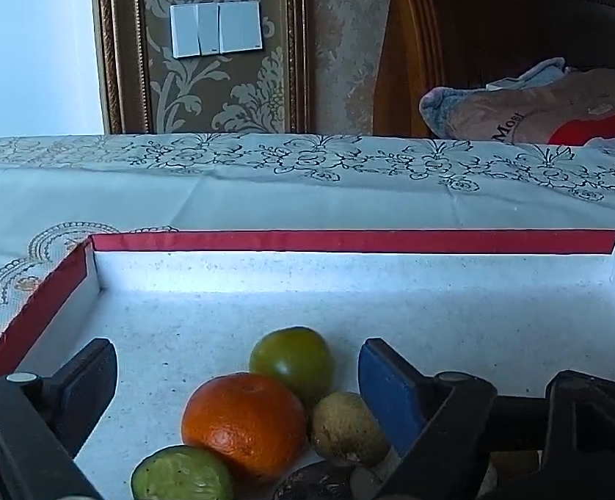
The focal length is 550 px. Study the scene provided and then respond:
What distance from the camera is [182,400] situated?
0.733 ft

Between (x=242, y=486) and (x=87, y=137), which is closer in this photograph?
(x=242, y=486)

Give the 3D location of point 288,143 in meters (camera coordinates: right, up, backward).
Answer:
(-0.018, 0.109, -0.558)

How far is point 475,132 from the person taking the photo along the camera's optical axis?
102.1cm

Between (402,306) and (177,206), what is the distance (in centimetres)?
20.3

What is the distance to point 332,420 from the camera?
7.30 inches

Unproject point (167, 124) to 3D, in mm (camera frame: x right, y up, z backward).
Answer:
(-233, 211, -888)

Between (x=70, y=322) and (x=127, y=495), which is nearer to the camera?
(x=127, y=495)

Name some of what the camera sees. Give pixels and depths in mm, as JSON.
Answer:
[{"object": "dark fruit", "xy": [315, 485], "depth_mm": 146}, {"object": "red-rimmed white tray", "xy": [392, 241], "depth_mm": 295}, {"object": "green round fruit", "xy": [290, 364], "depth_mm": 213}, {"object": "brownish kiwi-like fruit", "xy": [348, 428], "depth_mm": 183}]

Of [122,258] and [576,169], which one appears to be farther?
[576,169]

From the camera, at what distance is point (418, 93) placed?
3.711 feet

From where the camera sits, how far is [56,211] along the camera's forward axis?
0.397m

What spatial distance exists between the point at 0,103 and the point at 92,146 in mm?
345

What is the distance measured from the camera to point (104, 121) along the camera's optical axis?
81.0cm

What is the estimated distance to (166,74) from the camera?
0.853 meters

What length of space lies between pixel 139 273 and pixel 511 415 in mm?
234

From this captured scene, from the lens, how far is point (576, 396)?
0.303 ft

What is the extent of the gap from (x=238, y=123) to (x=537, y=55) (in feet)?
3.267
